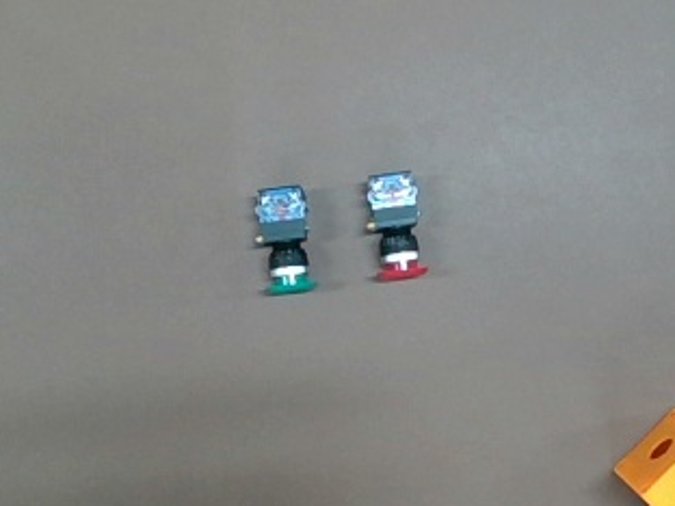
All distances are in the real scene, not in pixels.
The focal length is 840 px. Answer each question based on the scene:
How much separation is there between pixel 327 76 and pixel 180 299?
8.06 inches

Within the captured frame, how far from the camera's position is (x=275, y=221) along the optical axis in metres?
0.623

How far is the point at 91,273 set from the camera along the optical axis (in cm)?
65.7

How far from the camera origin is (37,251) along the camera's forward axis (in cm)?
65.9

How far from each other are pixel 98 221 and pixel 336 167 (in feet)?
0.615

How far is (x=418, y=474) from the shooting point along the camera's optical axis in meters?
0.645

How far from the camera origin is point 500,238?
64.0 centimetres

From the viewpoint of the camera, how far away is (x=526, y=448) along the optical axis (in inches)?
25.21

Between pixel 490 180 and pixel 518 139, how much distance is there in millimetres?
38

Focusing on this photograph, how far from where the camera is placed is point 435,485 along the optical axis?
2.115 ft

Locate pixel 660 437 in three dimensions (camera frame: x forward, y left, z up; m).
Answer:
(0.615, -0.245, -0.140)

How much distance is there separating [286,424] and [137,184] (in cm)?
21.8

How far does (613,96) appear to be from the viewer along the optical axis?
24.92 inches

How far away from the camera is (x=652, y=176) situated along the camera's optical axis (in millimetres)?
632

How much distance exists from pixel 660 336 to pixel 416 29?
0.992ft

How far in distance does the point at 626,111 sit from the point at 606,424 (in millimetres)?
243

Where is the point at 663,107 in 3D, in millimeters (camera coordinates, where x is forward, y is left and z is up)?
(631, -250, 112)

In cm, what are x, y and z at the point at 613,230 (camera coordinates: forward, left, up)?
(63.4, -21.3, 1.8)
